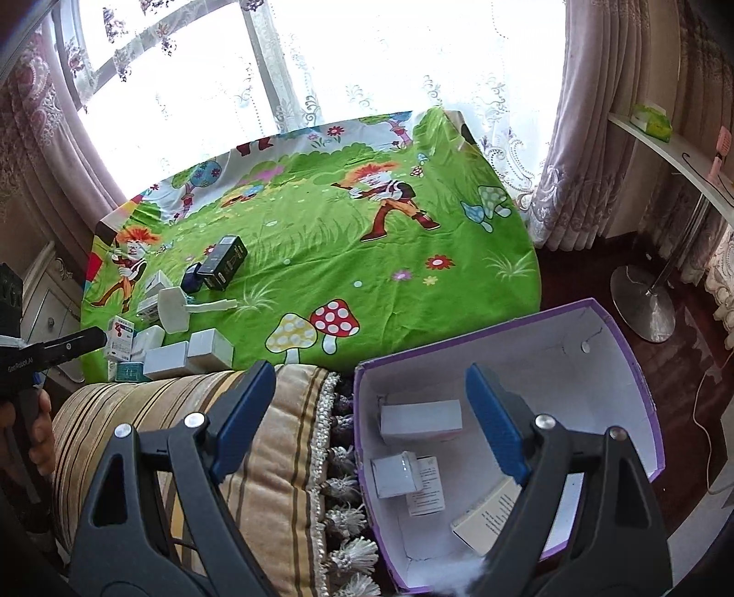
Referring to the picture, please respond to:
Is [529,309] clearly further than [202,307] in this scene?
No

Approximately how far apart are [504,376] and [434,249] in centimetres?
20.1

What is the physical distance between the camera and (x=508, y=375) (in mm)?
342

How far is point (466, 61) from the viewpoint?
0.590 meters

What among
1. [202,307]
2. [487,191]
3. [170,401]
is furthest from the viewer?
[487,191]

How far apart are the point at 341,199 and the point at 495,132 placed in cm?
66.5

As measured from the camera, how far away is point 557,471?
48mm

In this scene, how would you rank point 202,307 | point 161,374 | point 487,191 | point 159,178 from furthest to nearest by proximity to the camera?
point 159,178 → point 487,191 → point 202,307 → point 161,374

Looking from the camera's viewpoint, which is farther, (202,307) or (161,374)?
(202,307)

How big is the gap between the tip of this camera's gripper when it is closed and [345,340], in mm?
182

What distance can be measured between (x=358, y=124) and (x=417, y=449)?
0.723 metres

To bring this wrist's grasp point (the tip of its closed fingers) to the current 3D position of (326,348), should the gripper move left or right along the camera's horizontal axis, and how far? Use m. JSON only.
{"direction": "left", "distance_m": 0.051}

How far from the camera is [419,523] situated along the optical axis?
241 mm

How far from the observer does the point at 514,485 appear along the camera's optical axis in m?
0.214

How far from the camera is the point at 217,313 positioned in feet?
1.192

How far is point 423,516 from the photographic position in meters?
0.246

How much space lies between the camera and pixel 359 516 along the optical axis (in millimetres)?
171

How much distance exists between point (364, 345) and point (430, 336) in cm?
7.1

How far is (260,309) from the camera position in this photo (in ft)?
1.165

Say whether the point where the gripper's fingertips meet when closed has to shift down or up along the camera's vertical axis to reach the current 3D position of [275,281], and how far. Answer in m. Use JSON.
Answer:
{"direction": "up", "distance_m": 0.042}

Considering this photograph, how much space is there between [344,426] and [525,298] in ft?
0.806

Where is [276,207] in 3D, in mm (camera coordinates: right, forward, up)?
(-187, 522, 154)

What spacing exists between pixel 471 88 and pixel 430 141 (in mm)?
372

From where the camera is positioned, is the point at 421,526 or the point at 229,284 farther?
the point at 229,284

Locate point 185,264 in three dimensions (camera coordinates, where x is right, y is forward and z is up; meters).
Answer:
(-0.358, 0.459, 0.041)

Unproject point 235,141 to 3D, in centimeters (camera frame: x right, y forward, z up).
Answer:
(-42.6, 72.7, 44.9)

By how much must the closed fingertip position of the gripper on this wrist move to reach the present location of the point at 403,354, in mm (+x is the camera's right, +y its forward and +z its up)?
(31, 147, -32)
